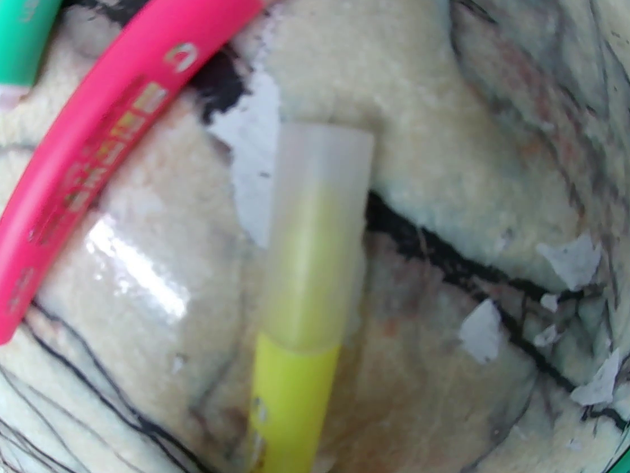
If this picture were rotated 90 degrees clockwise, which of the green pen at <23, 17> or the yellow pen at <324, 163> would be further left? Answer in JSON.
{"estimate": "the yellow pen"}
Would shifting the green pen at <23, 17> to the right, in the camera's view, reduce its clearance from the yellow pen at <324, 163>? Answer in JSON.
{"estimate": "yes"}
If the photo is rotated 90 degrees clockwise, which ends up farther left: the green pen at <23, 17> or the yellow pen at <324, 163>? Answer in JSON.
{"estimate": "the yellow pen"}
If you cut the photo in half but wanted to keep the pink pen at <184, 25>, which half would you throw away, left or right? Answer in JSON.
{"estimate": "right"}
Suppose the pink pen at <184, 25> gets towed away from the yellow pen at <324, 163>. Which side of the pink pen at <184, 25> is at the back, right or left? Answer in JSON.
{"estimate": "right"}
